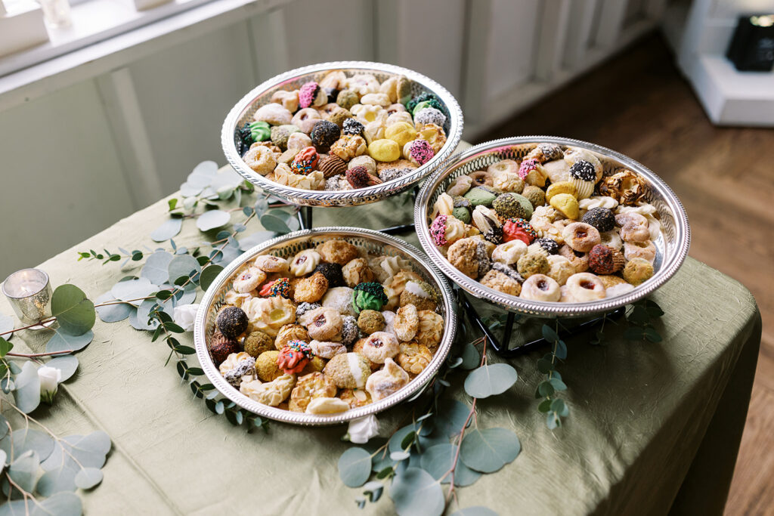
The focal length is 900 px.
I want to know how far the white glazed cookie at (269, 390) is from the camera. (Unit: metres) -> Approx. 1.044 m
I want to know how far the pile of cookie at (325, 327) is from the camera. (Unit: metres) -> Approx. 1.096 m
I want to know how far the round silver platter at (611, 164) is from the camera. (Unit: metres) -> Approx. 1.220 m
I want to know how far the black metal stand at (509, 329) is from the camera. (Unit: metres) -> Approx. 1.116 m
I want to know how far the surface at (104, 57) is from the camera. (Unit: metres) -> Approx. 1.560 m
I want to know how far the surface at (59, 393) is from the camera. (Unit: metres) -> Approx. 1.116 m
